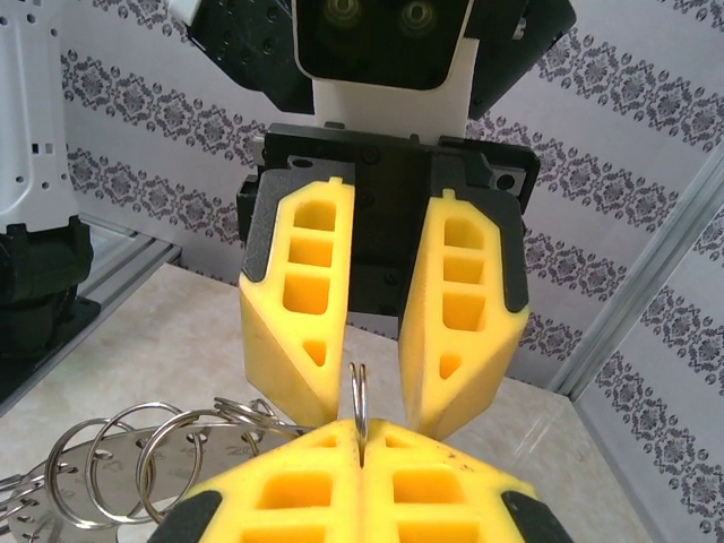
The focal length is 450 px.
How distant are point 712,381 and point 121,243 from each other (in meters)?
0.86

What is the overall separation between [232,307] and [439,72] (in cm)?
56.4

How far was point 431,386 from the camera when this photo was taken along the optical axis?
0.311 ft

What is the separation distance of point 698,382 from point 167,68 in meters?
0.85

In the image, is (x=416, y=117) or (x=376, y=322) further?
(x=376, y=322)

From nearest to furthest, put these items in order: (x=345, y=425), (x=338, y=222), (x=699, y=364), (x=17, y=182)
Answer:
(x=345, y=425) < (x=338, y=222) < (x=17, y=182) < (x=699, y=364)

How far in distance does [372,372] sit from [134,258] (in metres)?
0.39

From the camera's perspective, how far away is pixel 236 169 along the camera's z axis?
2.222ft

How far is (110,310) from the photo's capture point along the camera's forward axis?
539mm

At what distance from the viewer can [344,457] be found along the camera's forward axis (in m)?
0.07

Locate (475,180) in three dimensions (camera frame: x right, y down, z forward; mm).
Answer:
(34, -29, 133)

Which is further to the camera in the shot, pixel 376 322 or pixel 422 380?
pixel 376 322

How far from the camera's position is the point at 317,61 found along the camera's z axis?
0.13m

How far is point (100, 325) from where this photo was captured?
20.12 inches

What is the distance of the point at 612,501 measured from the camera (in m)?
0.57

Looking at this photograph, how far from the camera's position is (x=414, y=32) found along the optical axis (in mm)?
119

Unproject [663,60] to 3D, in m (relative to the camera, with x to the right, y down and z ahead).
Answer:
(0.414, -0.297, 0.605)
